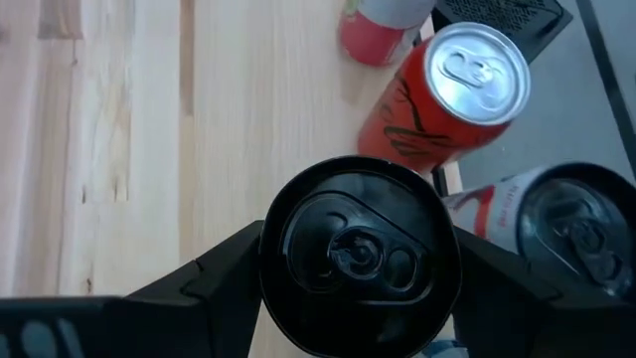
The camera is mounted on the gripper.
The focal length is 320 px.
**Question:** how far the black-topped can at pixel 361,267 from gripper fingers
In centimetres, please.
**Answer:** 2.3 centimetres

